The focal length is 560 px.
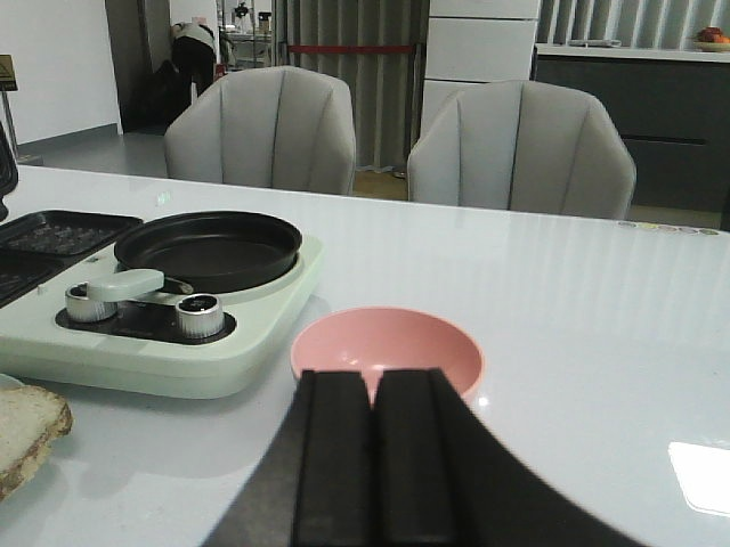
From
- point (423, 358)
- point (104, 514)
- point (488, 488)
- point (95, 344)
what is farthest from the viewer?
point (423, 358)

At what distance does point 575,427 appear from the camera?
1.326ft

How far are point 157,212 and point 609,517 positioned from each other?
2.319 feet

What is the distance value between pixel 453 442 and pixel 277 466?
2.7 cm

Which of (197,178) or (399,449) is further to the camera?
(197,178)

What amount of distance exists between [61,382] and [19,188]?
0.659 m

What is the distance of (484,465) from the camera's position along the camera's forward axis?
3.18 inches

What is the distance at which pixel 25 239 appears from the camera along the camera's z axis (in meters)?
0.575

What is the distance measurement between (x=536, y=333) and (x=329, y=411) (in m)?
0.463

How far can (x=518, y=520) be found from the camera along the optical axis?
0.227ft

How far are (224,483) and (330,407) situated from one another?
0.286 meters

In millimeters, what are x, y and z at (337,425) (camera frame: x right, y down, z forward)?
(-5, 27, 93)

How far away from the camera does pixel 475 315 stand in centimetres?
55.8

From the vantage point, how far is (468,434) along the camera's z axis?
8.9cm

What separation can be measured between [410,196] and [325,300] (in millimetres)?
703

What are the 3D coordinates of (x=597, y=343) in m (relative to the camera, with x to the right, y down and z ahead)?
(0.209, 0.075, 0.514)

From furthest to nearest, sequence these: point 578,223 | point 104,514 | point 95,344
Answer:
point 578,223 > point 95,344 > point 104,514

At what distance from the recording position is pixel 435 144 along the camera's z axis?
1249mm

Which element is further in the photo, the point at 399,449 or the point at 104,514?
the point at 104,514

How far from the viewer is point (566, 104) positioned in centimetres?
126.2

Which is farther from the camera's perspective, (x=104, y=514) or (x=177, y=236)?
(x=177, y=236)

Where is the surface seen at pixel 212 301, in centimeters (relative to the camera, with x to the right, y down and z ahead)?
(-11.3, 2.9, 40.2)

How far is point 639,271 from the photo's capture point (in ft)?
2.201
